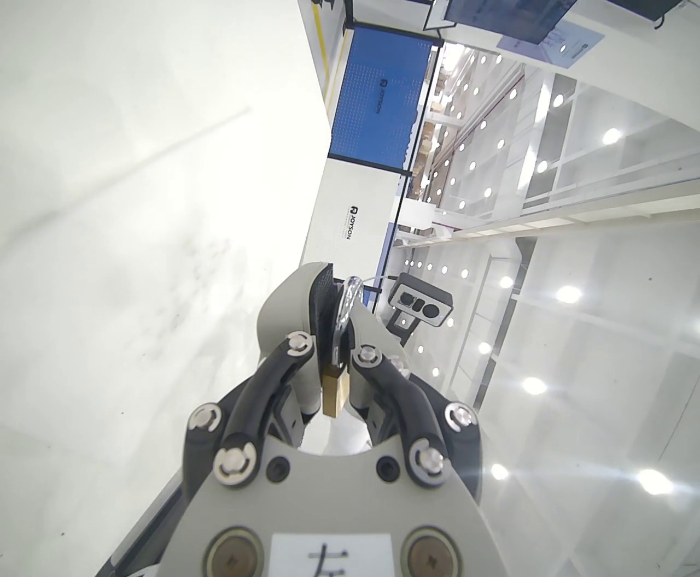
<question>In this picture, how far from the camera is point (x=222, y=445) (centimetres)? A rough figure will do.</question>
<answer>6</answer>
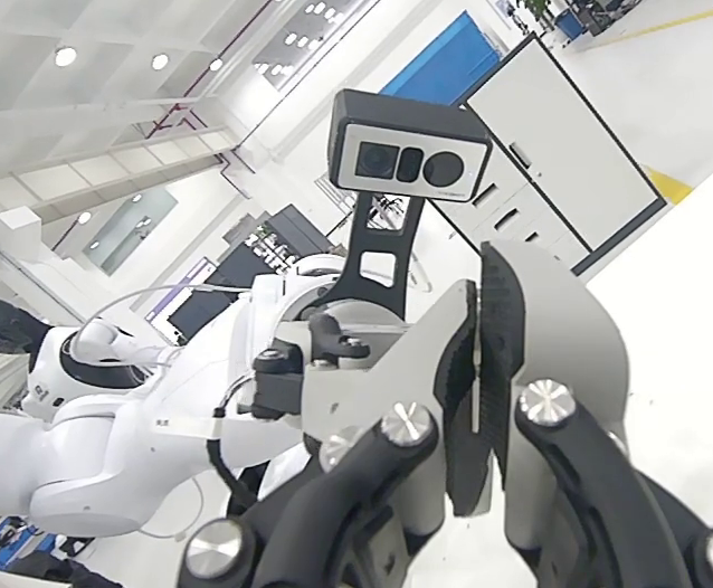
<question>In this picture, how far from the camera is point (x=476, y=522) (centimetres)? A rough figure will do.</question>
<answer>43</answer>
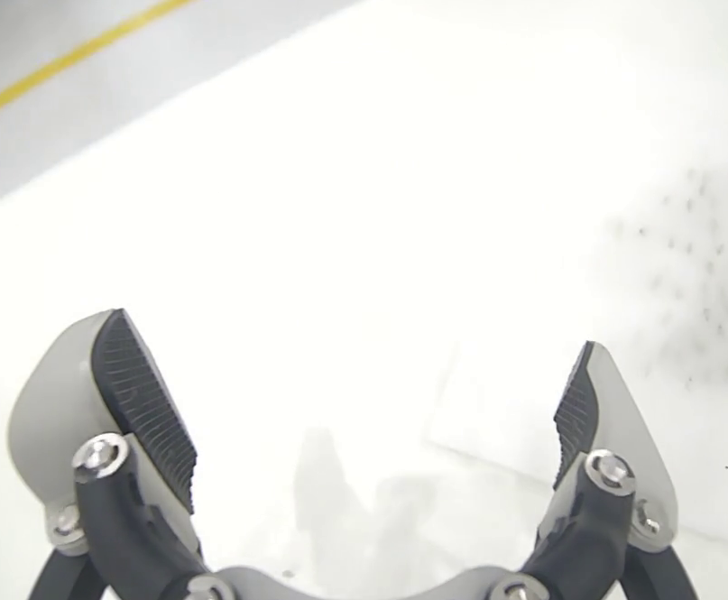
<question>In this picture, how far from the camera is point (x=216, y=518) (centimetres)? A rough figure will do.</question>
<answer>23</answer>
